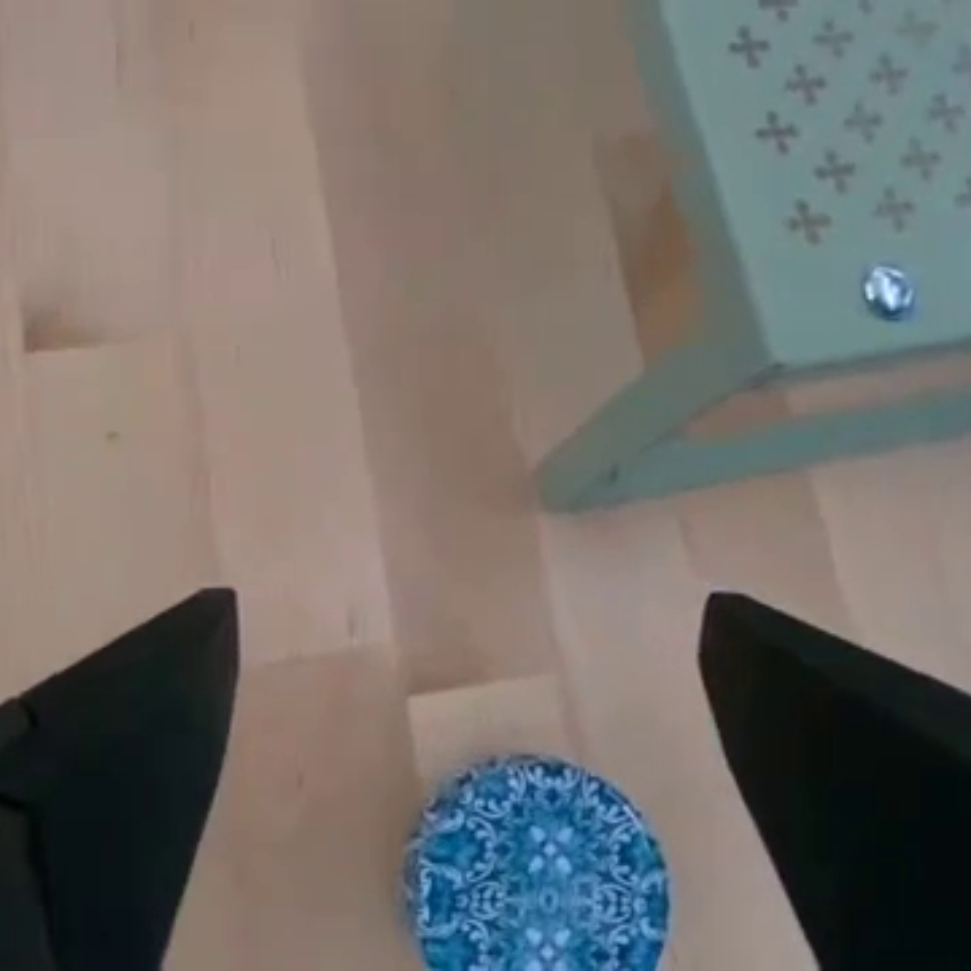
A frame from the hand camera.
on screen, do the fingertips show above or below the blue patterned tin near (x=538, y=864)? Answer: above
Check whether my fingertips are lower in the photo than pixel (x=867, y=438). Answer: yes
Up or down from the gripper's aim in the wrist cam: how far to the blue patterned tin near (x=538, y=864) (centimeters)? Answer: 9.8 cm down
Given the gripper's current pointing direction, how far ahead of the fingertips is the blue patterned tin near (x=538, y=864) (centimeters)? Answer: 6.1 cm
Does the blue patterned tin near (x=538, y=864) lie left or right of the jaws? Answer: right
